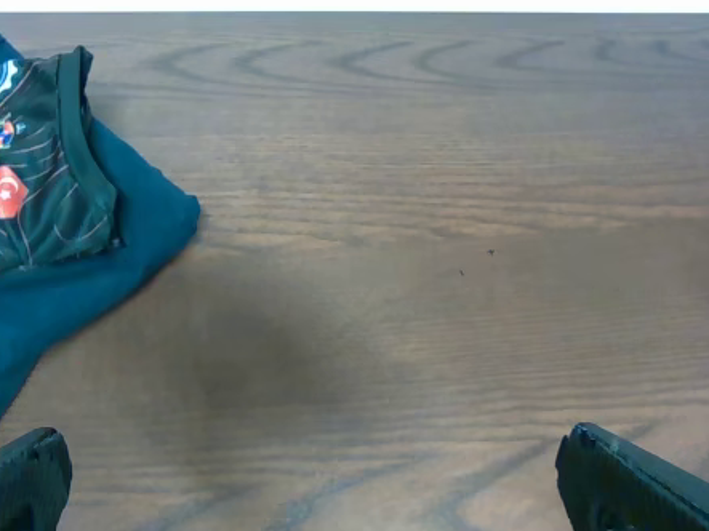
[request] Give me the difference in range between the surface at <517, 39> and the surface at <5, 330>, the first being farther.
[reply] 358 millimetres
[request] 200 millimetres — is the surface at <357, 522> closer than that to the camera? Reply YES or NO.
[reply] NO
[request] Can you tell how far the surface at <432, 280> is from the camera?
[reply] 444 millimetres
[request] Estimate how far from the lens the surface at <608, 253> is.
[reply] 489 millimetres
[request] Find the distance between the surface at <600, 464> and the camera.
[reply] 85 millimetres
